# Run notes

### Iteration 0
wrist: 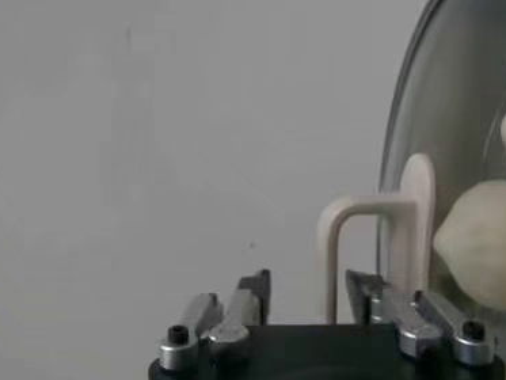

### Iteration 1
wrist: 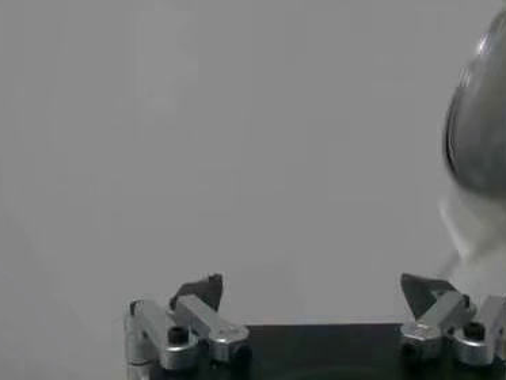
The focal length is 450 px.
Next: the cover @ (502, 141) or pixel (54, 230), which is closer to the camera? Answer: the cover @ (502, 141)
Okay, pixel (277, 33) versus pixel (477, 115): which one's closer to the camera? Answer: pixel (477, 115)
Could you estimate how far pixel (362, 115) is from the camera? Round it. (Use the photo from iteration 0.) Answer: ~47 cm
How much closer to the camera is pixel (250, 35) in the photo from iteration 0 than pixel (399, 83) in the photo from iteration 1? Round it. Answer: 9 cm
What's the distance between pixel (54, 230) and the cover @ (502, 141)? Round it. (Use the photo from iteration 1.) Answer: ~61 cm
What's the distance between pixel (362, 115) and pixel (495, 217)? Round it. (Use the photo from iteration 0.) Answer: ~25 cm
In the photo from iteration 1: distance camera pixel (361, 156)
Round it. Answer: ~59 cm
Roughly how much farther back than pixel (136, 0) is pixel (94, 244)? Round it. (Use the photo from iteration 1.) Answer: ~12 cm
